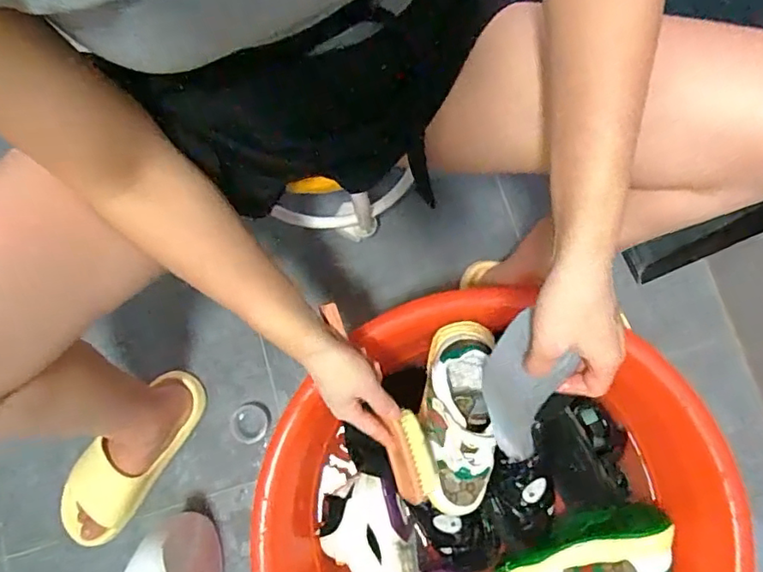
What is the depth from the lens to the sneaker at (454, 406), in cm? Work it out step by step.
Opposite edges: (457, 321), (459, 516)
True size across the line of sight ~ 21.9 cm
Size in the image = sqrt((459 - 457)**2 + (516 - 321)**2) = 195 px
Focal length ~ 560 px
Distance = focal length * true size / size in the image = 560 * 21.9 / 195 = 62.9 cm
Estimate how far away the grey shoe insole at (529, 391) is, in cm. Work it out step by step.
Opposite edges: (571, 352), (513, 462)
True size across the line of sight ~ 10.9 cm
Size in the image = sqrt((571 - 513)**2 + (462 - 352)**2) = 124 px
Distance = focal length * true size / size in the image = 560 * 10.9 / 124 = 49.2 cm
